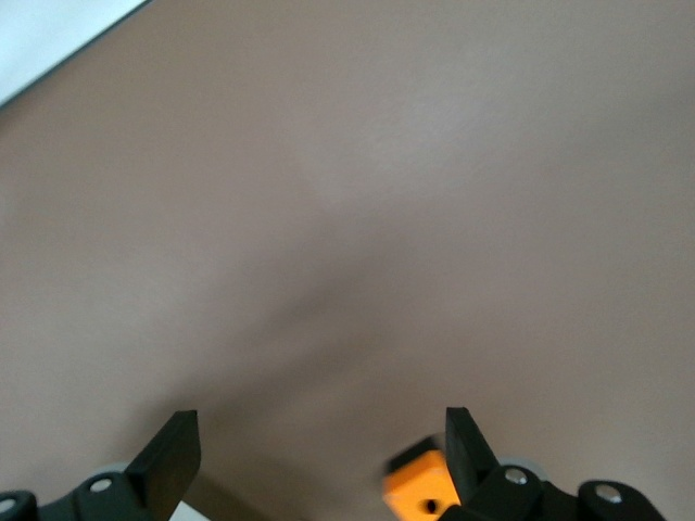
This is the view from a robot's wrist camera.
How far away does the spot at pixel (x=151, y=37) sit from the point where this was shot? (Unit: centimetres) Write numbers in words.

forty-six centimetres

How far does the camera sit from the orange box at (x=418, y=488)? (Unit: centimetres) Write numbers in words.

forty-eight centimetres

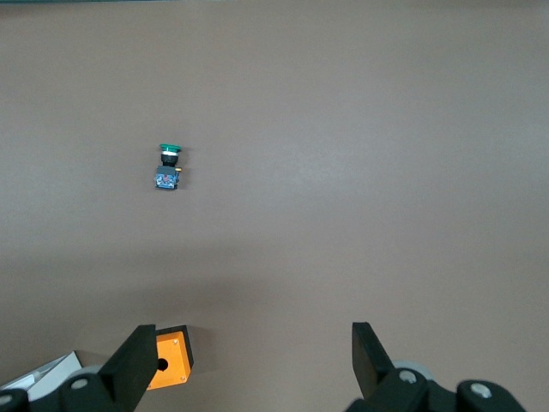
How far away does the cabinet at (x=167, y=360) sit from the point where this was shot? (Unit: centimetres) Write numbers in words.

fifty-seven centimetres

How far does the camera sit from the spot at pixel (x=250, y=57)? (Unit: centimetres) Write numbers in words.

sixty centimetres

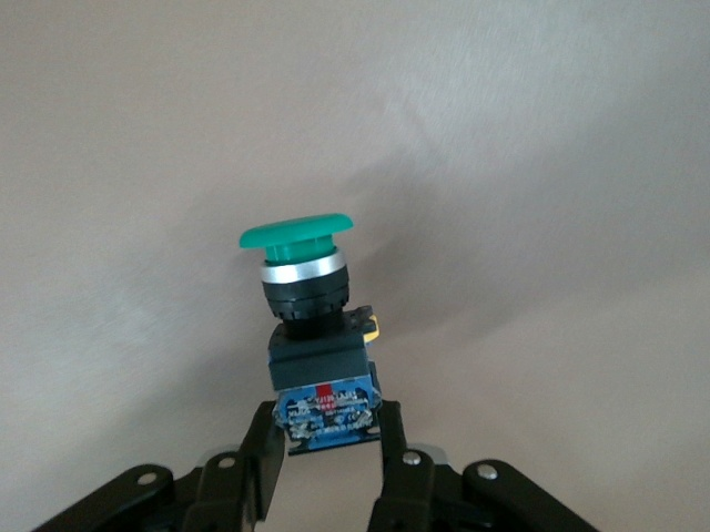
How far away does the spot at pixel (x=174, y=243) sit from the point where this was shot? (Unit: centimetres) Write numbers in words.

twenty-one centimetres

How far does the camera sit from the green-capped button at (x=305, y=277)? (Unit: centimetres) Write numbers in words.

fourteen centimetres

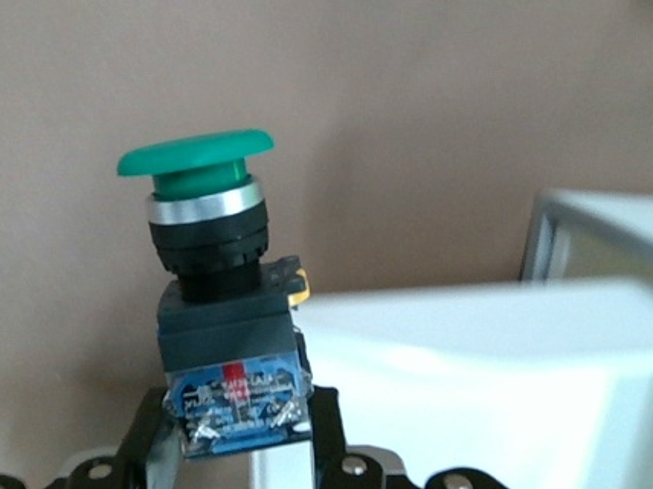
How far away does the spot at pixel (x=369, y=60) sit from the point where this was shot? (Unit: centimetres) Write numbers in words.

thirty centimetres

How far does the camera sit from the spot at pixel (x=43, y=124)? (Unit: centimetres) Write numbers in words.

twenty-eight centimetres

